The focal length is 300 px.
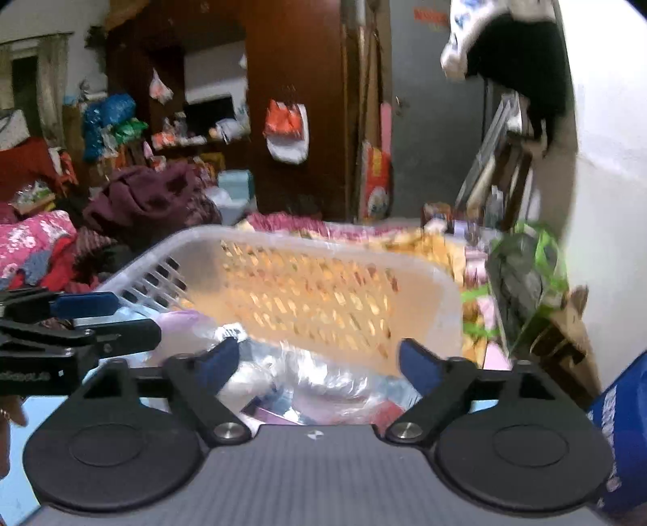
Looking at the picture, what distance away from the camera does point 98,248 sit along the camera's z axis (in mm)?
782

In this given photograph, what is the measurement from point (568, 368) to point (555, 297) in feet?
0.801

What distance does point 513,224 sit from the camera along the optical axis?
1217 millimetres

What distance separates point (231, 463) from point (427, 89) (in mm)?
2583

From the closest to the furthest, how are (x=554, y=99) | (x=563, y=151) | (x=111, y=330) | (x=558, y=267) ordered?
(x=111, y=330) < (x=558, y=267) < (x=554, y=99) < (x=563, y=151)

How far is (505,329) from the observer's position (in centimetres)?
64.6

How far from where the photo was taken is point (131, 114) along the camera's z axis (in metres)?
2.304

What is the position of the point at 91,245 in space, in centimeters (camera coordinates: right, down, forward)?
(-76.4, -8.1, 79.0)

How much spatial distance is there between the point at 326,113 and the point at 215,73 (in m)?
1.511

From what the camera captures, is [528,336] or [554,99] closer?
[528,336]

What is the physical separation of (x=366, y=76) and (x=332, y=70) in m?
0.406

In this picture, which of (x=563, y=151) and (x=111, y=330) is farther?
(x=563, y=151)

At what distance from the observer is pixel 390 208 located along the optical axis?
2548mm

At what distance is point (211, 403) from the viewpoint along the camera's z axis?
67 millimetres

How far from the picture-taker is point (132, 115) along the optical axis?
2326 millimetres

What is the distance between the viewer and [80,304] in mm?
173

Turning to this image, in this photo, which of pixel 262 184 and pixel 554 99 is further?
pixel 262 184

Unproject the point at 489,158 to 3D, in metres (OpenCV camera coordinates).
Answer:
(0.927, -0.615, 1.399)

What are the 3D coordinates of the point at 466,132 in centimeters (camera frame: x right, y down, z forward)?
(118.8, -112.7, 208.0)

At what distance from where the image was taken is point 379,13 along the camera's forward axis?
184.1 centimetres

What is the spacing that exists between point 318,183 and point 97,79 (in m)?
2.994

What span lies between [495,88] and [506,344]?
7.425 ft

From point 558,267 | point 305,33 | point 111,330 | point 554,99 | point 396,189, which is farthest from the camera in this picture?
point 396,189
